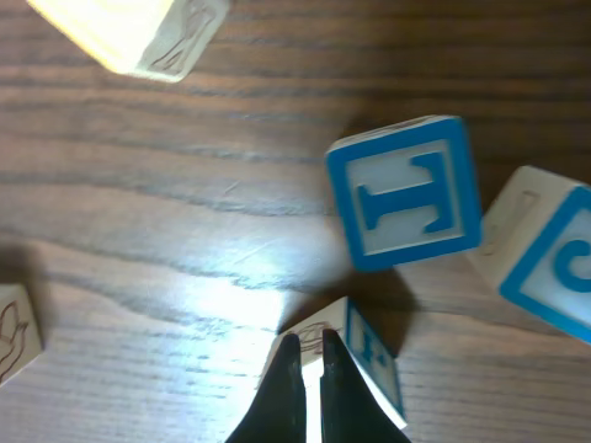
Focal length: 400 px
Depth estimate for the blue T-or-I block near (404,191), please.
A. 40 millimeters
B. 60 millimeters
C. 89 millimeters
C
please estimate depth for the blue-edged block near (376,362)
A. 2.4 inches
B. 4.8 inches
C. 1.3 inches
B
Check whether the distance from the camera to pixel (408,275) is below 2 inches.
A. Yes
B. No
B
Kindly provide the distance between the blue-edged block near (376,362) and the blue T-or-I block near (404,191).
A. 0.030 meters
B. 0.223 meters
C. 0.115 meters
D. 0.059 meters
D
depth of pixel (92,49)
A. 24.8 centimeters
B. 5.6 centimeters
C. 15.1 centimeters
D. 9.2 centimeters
D
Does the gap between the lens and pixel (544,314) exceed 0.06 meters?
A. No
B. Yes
B
